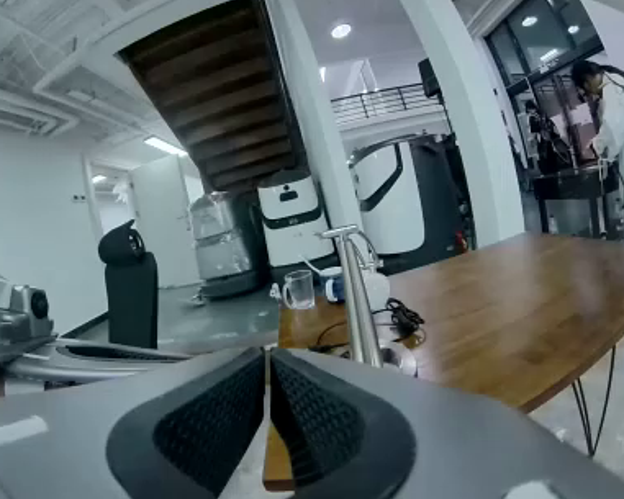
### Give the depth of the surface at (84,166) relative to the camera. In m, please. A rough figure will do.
2.03 m.

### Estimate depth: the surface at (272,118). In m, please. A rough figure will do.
2.29 m.

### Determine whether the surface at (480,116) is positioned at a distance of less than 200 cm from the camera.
Yes.

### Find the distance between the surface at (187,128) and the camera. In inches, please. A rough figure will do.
86 in.

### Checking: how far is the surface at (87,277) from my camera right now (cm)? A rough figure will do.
201 cm.

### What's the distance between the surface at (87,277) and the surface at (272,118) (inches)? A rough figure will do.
105 in.

